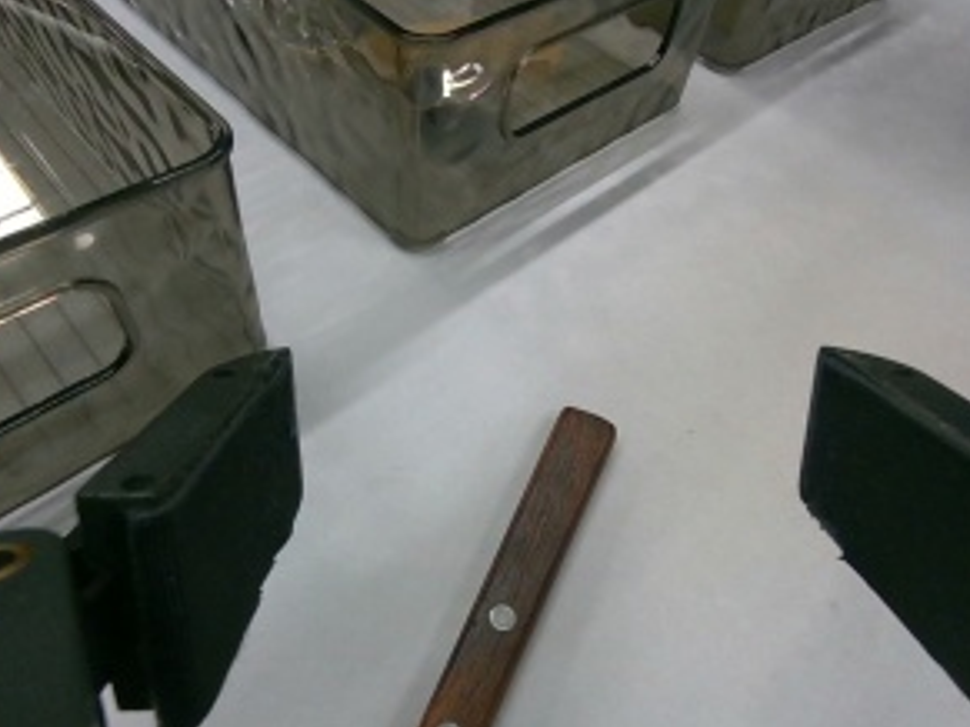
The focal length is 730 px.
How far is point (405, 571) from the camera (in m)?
0.174
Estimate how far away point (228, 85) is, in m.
0.273
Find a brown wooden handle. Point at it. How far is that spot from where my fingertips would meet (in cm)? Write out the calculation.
Where the fingertips would meet: pixel (557, 389), depth ≈ 11.4 cm
Brown wooden handle: pixel (465, 701), depth ≈ 15.0 cm
Ahead = object depth − fingertip depth = 15.0 − 11.4 = 3.6 cm
Right of the fingertips ≈ -1.6 cm
Down from the fingertips ≈ 6.8 cm
Distance = √(ahead² + right² + down²) = √(3.6² + (-1.6)² + 6.8²) = 7.9 cm
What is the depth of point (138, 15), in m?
0.304
